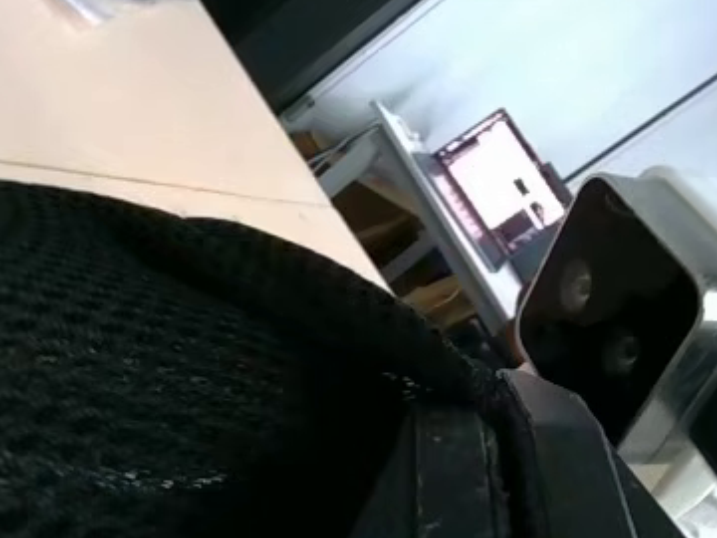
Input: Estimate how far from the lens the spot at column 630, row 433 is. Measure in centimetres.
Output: 12.8 cm
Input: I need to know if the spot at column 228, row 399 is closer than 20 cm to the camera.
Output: Yes
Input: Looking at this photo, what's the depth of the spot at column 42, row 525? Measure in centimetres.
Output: 8.7 cm
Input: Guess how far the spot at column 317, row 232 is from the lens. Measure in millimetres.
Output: 637 mm
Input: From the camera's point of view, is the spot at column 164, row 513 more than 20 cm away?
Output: No
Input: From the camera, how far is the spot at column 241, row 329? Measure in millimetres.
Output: 106 mm
